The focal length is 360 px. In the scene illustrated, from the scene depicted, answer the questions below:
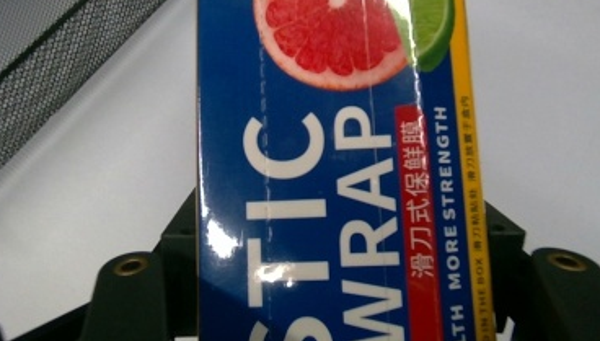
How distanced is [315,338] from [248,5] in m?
0.069

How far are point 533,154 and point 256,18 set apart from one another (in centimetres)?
24.3

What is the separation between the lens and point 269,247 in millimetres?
69

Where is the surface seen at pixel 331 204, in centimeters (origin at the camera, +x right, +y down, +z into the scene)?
(0.6, 0.7, 7.0)

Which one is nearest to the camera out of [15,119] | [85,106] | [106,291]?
[106,291]

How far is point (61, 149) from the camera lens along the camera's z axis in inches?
9.93

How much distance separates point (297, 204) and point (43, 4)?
1.125 ft

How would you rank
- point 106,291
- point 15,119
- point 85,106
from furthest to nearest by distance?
point 85,106 > point 15,119 > point 106,291

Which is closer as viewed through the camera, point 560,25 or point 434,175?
point 434,175

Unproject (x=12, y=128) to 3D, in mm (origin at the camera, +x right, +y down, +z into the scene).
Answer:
(-189, -28, 229)

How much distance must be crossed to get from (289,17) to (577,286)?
0.075m

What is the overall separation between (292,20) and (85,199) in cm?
22.7

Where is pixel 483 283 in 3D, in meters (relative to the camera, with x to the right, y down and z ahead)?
(0.035, 0.022, 0.068)

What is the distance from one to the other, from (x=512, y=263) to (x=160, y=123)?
24.0cm

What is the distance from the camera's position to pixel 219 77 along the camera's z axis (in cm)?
7.4

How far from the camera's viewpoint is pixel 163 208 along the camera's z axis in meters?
0.238

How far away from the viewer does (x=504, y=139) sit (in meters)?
0.250

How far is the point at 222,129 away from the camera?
73 mm

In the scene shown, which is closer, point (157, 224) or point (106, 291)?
point (106, 291)

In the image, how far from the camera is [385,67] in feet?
0.240

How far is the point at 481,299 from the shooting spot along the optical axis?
0.068 metres

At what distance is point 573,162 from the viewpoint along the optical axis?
245 mm

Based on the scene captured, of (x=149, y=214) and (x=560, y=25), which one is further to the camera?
(x=560, y=25)
